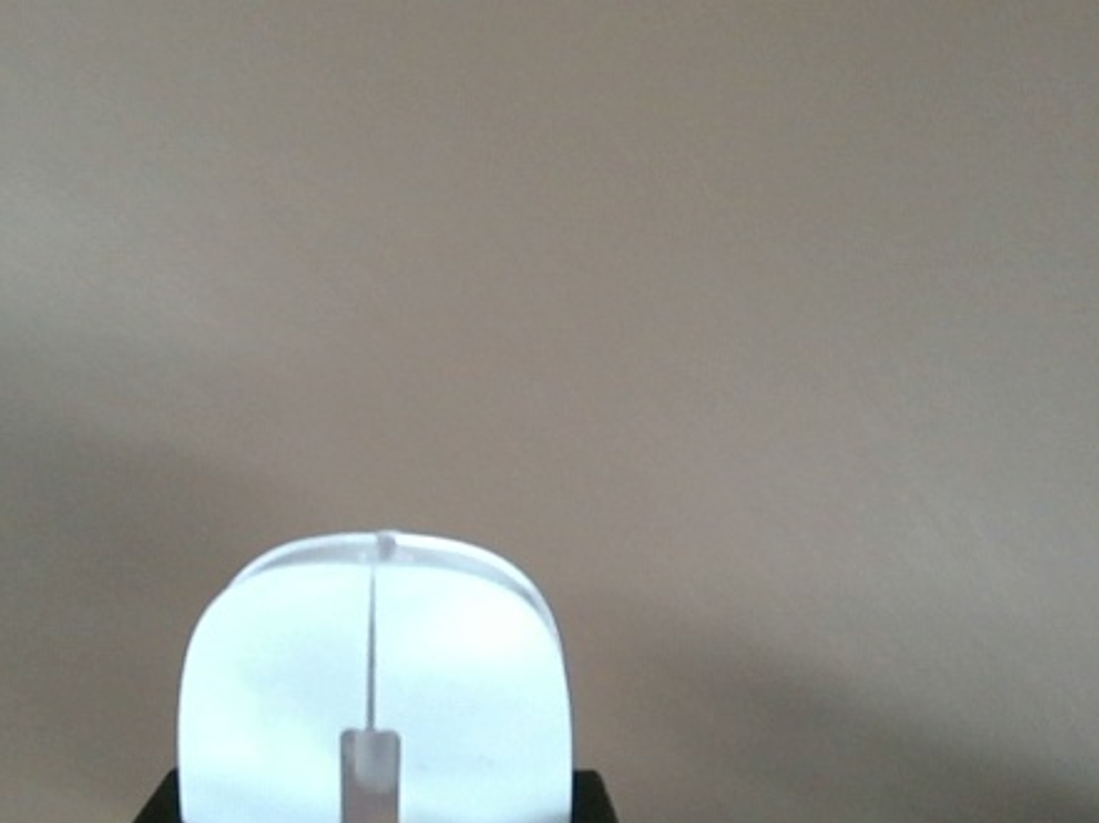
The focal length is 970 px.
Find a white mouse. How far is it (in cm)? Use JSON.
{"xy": [376, 732], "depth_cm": 13.0}
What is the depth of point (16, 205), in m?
0.29
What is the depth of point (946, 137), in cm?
28.0
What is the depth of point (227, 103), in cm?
29.1
